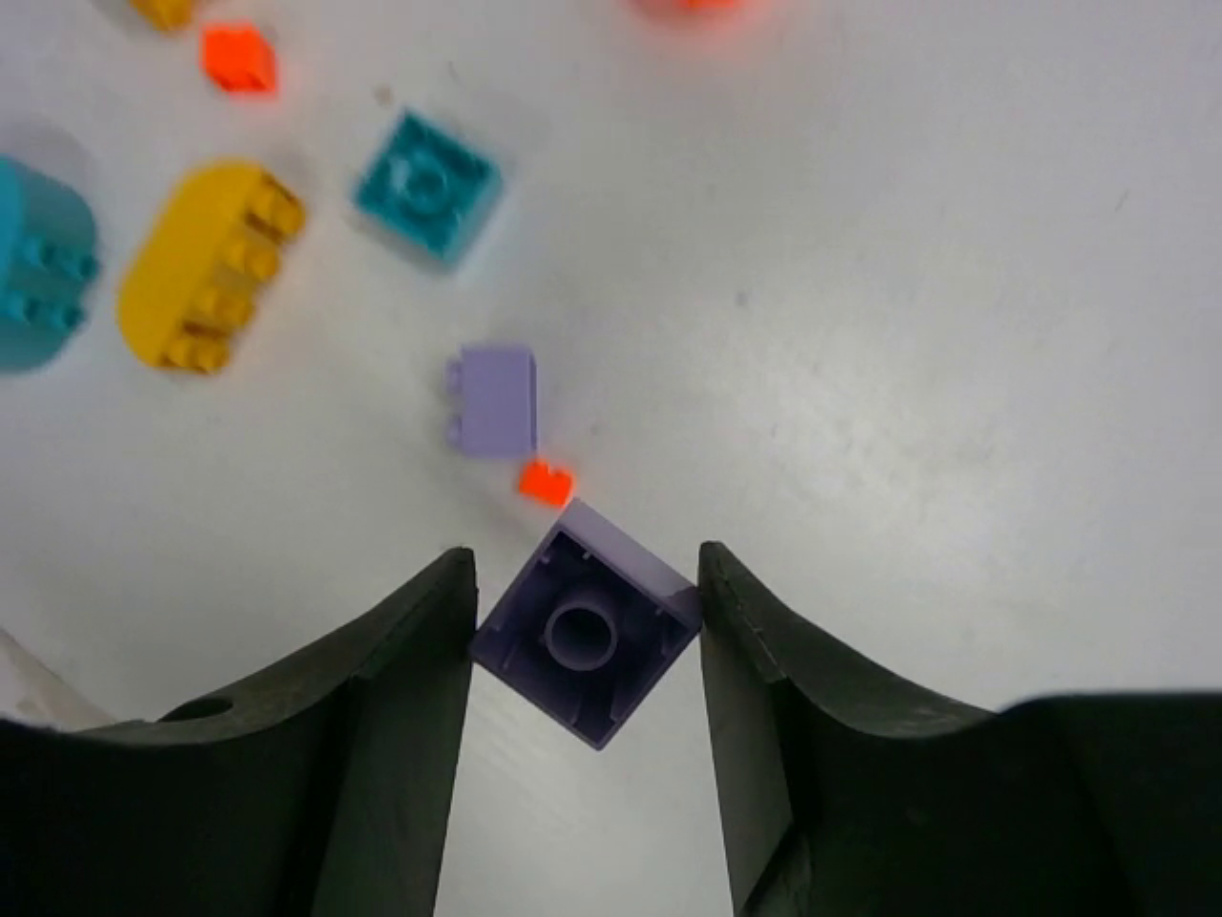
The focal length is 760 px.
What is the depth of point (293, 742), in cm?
6.4
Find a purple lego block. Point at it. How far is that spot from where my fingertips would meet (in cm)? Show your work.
Where the fingertips would meet: at (588, 561), depth ≈ 14.9 cm
Purple lego block: at (596, 616), depth ≈ 13.3 cm
Ahead = object depth - fingertip depth = 13.3 - 14.9 = -1.6 cm
Right of the fingertips ≈ 0.2 cm
Down from the fingertips ≈ 0.7 cm
Total distance = √(ahead² + right² + down²) = √((-1.6)² + 0.2² + 0.7²) = 1.8 cm
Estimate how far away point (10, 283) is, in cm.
20.5
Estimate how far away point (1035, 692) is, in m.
0.252
